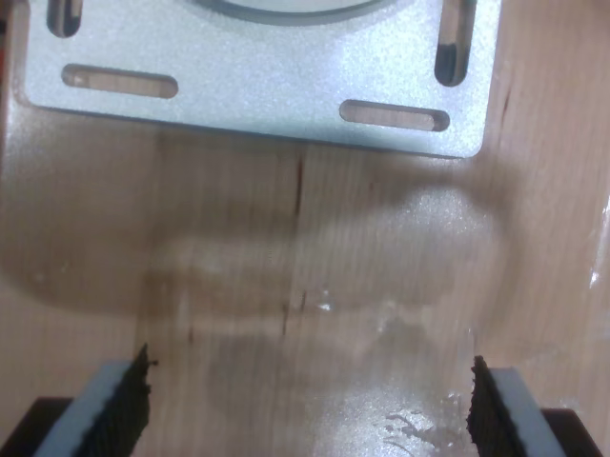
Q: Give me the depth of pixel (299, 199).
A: 16.7 cm
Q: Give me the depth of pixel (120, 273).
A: 16.7 cm
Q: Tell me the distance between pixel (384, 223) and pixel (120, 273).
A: 7.7 cm
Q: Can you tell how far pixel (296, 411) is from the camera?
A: 17.4 cm
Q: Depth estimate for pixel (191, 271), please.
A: 16.8 cm
